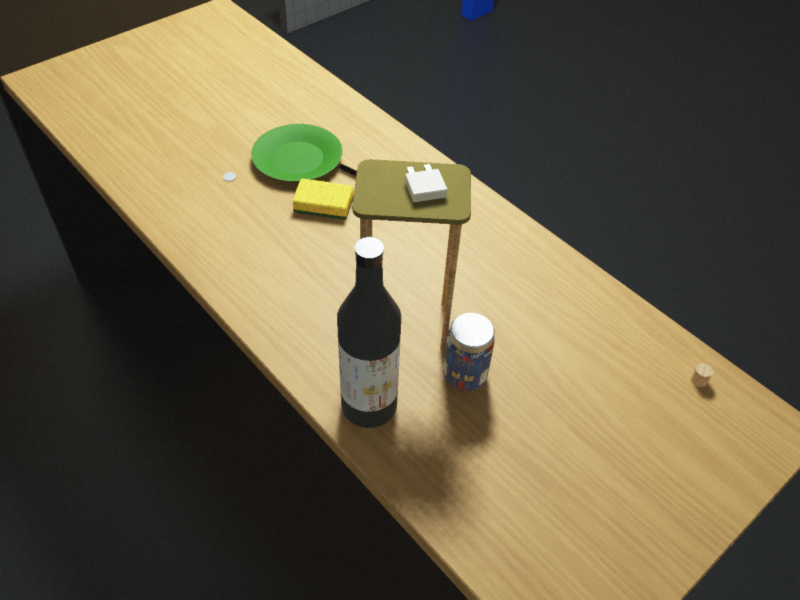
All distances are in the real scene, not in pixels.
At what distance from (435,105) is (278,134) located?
1.234 m

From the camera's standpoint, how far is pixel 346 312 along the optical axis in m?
0.881

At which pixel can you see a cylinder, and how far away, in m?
(701, 375), 1.064 m

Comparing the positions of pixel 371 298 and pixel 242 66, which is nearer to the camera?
pixel 371 298

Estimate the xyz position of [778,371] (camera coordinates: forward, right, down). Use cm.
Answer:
(187.2, 91.8, 17.3)

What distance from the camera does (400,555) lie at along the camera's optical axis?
1544 millimetres

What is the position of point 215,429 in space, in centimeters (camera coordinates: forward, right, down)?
(172.0, -41.1, 28.8)

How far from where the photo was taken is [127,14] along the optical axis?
161.5cm

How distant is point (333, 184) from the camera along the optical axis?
129.7 cm

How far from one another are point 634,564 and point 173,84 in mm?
1195

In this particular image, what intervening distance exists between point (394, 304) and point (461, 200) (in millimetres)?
153

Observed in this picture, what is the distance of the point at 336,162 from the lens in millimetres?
1349

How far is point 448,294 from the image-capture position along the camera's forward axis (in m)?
1.016

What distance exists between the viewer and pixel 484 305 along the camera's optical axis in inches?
45.98

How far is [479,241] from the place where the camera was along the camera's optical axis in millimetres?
1257

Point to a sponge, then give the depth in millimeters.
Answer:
(323, 199), 1272 millimeters

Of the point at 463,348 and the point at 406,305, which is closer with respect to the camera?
the point at 463,348

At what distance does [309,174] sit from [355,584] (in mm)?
792

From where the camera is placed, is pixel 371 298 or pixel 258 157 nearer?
pixel 371 298
